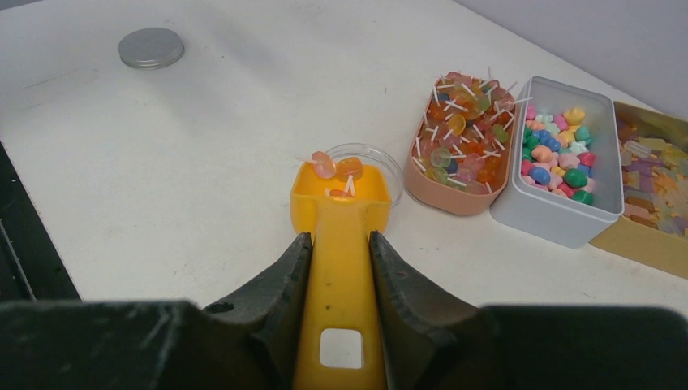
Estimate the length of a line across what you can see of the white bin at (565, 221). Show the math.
Actual span ≈ 10.7 cm
Edge pixels: (512, 150), (622, 180)
Apparent span = √((622 - 512)² + (180 - 150)²) = 114 px
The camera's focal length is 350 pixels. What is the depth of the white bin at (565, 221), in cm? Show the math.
Distance from the camera = focal length × actual span / apparent span = 350 × 10.7 / 114 = 32.9 cm
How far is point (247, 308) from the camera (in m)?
0.071
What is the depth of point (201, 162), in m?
0.385
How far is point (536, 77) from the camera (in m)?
0.424
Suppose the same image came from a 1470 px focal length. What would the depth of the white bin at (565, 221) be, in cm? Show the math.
Distance from the camera = focal length × actual span / apparent span = 1470 × 10.7 / 114 = 138.0 cm
